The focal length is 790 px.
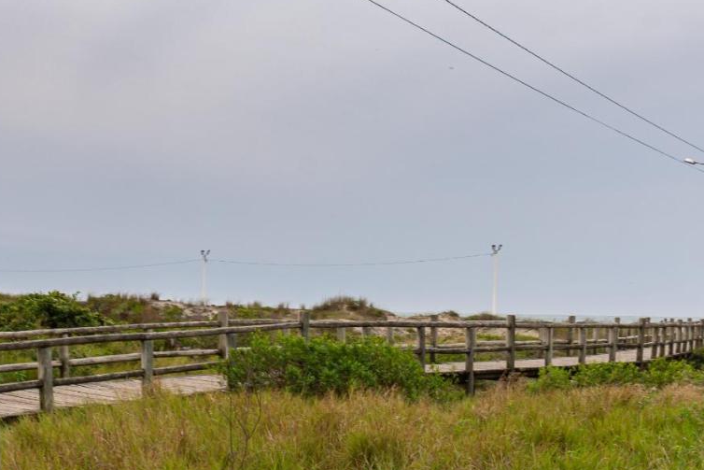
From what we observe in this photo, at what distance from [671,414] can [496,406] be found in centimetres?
176

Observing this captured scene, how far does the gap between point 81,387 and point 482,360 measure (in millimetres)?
10049

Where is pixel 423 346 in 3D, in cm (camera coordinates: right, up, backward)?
(128, -201, -1402)

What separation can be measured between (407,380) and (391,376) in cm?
31

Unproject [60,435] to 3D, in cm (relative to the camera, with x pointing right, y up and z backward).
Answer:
(-246, -169, -650)

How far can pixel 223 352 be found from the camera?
12.7 metres

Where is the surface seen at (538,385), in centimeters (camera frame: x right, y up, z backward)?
(295, -239, -1236)

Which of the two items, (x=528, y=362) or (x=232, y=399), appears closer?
(x=232, y=399)

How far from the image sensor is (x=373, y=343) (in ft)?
36.8

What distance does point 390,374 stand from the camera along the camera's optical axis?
10.8 m

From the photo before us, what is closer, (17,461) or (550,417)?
(17,461)

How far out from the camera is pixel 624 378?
50.3 ft

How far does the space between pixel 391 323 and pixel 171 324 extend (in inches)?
295

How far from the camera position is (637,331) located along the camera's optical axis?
26857 millimetres

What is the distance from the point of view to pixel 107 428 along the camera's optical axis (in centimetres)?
664

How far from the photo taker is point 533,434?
6702 mm

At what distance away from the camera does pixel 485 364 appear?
16.7 metres

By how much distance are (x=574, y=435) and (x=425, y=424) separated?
130cm

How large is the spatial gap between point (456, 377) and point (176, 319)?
11.8m

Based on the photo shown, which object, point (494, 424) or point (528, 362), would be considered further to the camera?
point (528, 362)

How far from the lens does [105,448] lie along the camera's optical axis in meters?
5.79

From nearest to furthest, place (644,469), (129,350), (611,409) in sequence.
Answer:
(644,469)
(611,409)
(129,350)

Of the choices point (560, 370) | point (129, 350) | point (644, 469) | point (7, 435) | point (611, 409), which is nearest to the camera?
point (644, 469)
